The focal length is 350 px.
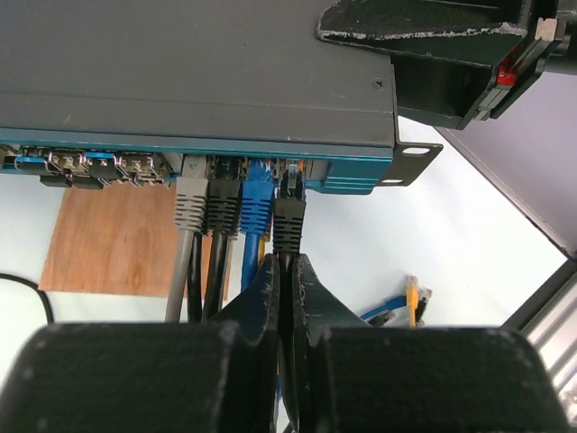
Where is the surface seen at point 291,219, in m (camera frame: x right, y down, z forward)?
(0.000, 0.000, 0.142)

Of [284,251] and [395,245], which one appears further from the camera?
[395,245]

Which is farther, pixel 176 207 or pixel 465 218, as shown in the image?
pixel 465 218

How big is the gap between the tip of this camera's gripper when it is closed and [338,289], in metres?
0.29

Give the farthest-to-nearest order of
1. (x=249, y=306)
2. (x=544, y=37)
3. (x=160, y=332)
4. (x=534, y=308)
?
(x=534, y=308) > (x=544, y=37) > (x=249, y=306) > (x=160, y=332)

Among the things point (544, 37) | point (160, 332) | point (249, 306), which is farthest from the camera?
point (544, 37)

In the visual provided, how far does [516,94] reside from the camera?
0.17m

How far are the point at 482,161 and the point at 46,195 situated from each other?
1.982 ft

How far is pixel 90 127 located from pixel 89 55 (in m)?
0.04

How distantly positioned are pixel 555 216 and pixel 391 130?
46.5cm

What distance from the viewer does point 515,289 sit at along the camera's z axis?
435 millimetres

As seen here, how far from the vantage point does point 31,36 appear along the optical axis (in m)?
0.15

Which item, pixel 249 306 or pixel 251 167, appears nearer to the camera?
pixel 249 306

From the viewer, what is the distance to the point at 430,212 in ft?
1.51

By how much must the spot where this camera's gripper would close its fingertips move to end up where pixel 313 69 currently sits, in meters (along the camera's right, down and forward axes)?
(0.011, -0.083, 0.002)

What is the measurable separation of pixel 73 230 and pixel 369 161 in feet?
1.38

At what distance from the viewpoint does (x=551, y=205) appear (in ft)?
1.56

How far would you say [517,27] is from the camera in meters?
0.13

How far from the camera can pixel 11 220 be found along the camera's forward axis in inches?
17.53

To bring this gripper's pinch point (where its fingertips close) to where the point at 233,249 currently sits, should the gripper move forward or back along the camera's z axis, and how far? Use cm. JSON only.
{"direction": "forward", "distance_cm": 29.2}

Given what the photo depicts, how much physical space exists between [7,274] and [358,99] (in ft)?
1.57

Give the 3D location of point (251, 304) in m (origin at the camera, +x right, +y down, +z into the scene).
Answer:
(-0.010, 0.022, 0.091)

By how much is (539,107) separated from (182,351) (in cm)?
50.1

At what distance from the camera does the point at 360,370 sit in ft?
0.10

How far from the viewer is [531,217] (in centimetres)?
47.3

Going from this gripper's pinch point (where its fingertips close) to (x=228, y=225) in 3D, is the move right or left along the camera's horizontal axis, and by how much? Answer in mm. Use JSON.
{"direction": "left", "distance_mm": 24}

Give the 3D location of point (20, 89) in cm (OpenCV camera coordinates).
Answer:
(-11.3, -5.4, 14.5)
